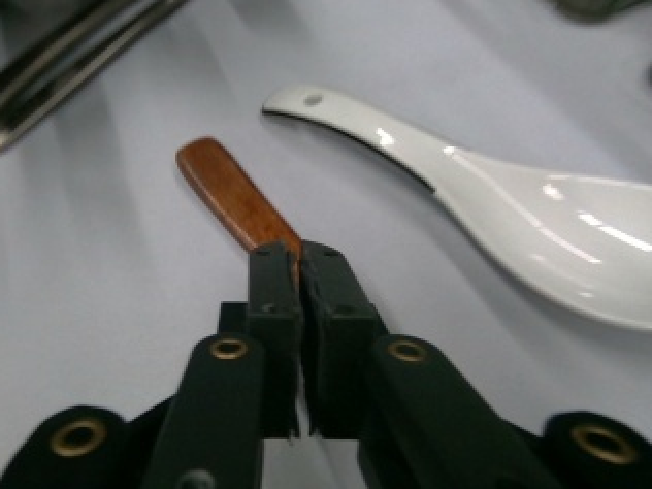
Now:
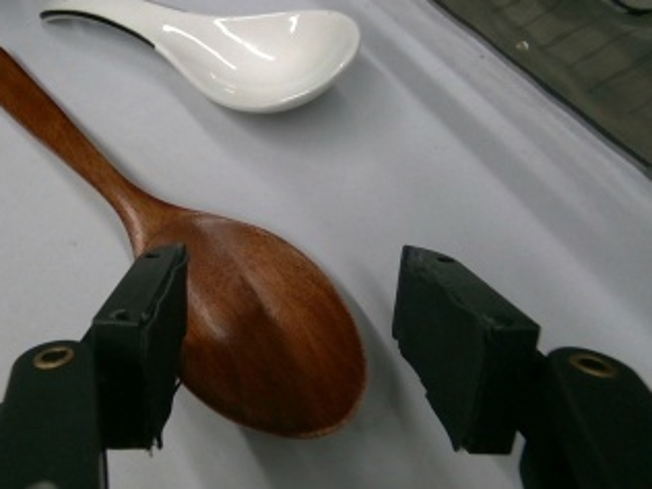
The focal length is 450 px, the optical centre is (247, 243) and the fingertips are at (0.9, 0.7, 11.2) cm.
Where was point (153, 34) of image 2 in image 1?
[435, 174]
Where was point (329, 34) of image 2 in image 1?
out of view
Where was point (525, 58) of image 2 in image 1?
out of view
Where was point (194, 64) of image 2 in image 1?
[502, 233]
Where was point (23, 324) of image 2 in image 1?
out of view
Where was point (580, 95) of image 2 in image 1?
out of view
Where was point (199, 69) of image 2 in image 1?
[510, 241]
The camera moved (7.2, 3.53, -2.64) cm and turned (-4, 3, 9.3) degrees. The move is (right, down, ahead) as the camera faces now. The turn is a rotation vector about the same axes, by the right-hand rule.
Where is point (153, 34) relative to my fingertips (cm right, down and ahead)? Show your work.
Match in image 1: (435, 174)
Lens distortion: small
Corrected for the turn = (435, 174) rotated by (4, -3, -9.3) degrees = (395, 116)
Parallax in x = 395 - 153 = 242 px
Pixels from centre = 395 - 247 = 148 px
Depth = (focal length * move right - pixels from centre * move ahead) / parallax = (450 * 7.2 - 148 * (-2.64)) / 242 = (3240 - (-390.72)) / 242 = 3630.72 / 242 = 15.0 cm
Right of the camera = (x - centre x) * depth / focal length = (153 - 247) * 15.0 / 450 = -3.1 cm
Down from the camera = (y - centre y) * depth / focal length = (34 - 243) * 15.0 / 450 = -7.0 cm
Offset = (right, down, depth) - fingertips = (-3.1, -7.0, 15.0) - (0.9, 0.7, 11.2) = (-4.0, -7.7, 3.8) cm
Would closing now pinch that exact spot? no
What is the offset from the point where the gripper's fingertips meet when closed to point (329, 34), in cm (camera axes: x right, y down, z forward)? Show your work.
Match in image 1: out of view, so can't triangulate
Estimated depth ≈ 12.9 cm
Right of the camera = (x - centre x) * depth / focal length = (329 - 247) * 12.9 / 450 = 2.4 cm
Down from the camera = (y - centre y) * depth / focal length = (34 - 243) * 12.9 / 450 = -6.0 cm
Offset = (right, down, depth) - fingertips = (2.4, -6.0, 12.9) - (0.9, 0.7, 11.2) = (1.5, -6.7, 1.7) cm
Would closing now pinch that exact spot? no
